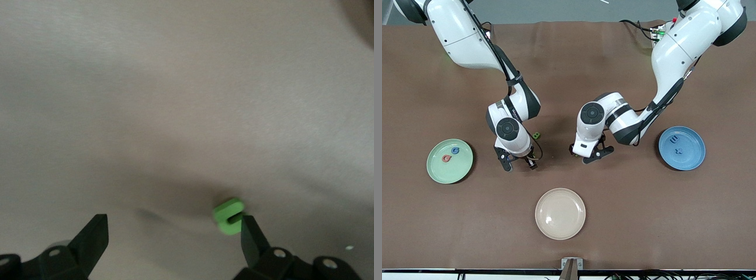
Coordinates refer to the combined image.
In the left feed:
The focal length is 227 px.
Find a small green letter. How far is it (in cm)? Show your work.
Position in the image: (227, 215)
Edges: (216, 224), (243, 211)
Size in the image = sqrt((243 - 216)^2 + (224 - 211)^2) = 30 px
Real size: about 2.4 cm
Distance = focal length * real size / size in the image = 227 * 2.4 / 30 = 18.2 cm
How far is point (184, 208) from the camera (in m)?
0.177
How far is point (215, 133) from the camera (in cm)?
16.7
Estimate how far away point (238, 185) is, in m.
0.174
